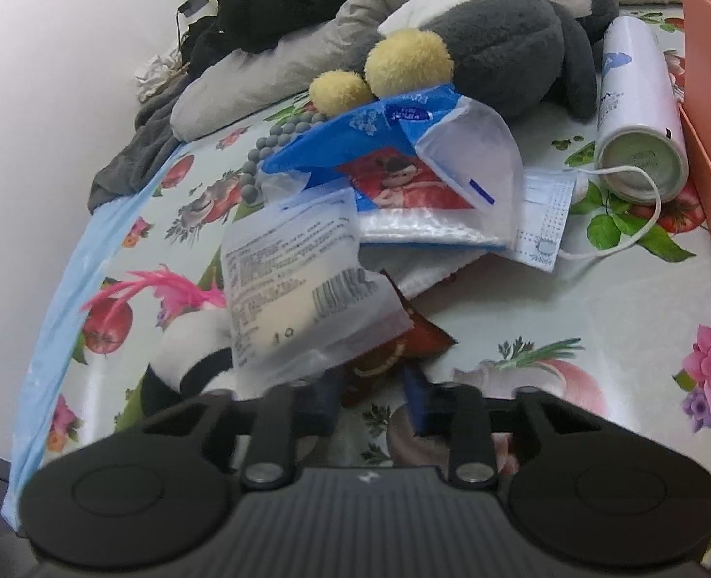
Operator: How far from the camera would you say the blue packet seen at (394, 167) is in cm? Round it.
Robot: Estimated at 18 centimetres.
Operator: Tell me the distance from the viewpoint to the surface at (556, 40). (Unit: cm) Round it.
Robot: That's 16 centimetres.
Operator: Between the white spray can seen at (641, 104) and the surface at (179, 24), which is further from where the shot was taken?
Robot: The surface at (179, 24) is deeper.
Operator: Does the surface at (514, 510) appear deeper in the image than the face mask seen at (544, 226)?
Robot: no
Operator: Where along the depth axis is the dark red packet seen at (394, 351), counting from the camera in cm? Round it.
Robot: Its depth is about 16 centimetres.
